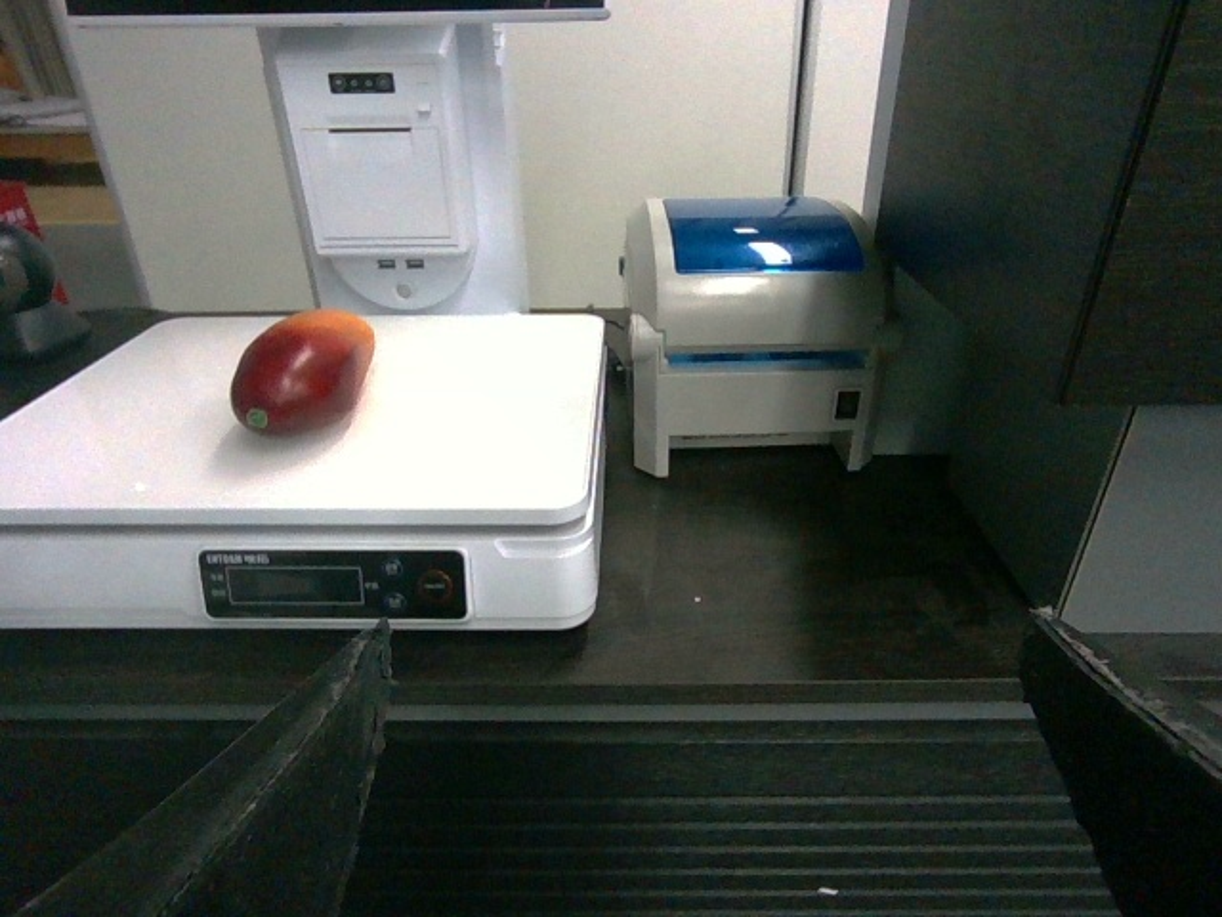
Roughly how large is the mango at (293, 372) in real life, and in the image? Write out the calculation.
Physical span ≈ 6.7 cm
Edge pixels: (235, 372), (367, 372)
Span in pixels = 367 - 235 = 132 px
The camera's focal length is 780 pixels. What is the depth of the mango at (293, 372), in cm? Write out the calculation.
Depth = focal length · physical span / span in pixels = 780 · 6.7 / 132 = 39.6 cm
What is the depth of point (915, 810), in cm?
43.3
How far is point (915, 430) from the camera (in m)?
0.561
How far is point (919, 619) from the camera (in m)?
0.425
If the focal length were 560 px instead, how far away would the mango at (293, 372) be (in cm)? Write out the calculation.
Depth = focal length · physical span / span in pixels = 560 · 6.7 / 132 = 28.4 cm
